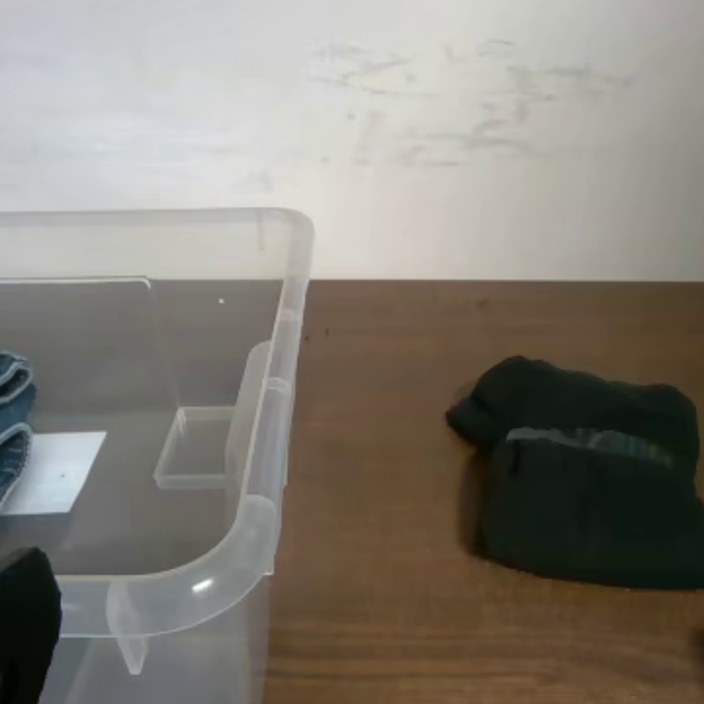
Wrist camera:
Lateral shift needed to align the end effector with the black garment @ [591, 517] in cm?
Looks like 11.2 cm to the right.

Suppose you drive the end effector forward by 7 cm. Would you still come up short of the black garment @ [591, 517]?
Yes

